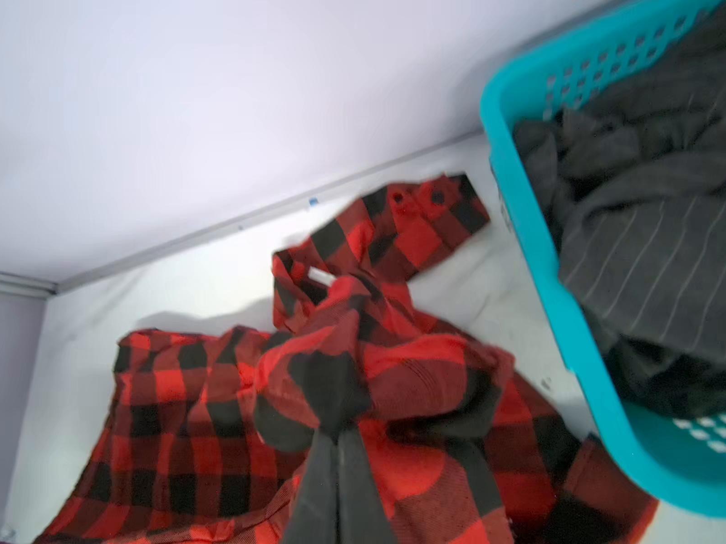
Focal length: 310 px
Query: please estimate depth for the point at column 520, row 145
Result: 9.0 inches.
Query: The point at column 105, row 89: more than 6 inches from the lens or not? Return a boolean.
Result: true
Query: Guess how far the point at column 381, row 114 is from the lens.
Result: Around 12.4 inches.
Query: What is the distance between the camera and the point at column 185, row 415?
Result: Close to 14.2 inches.
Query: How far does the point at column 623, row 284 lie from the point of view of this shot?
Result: Somewhere near 7.1 inches.
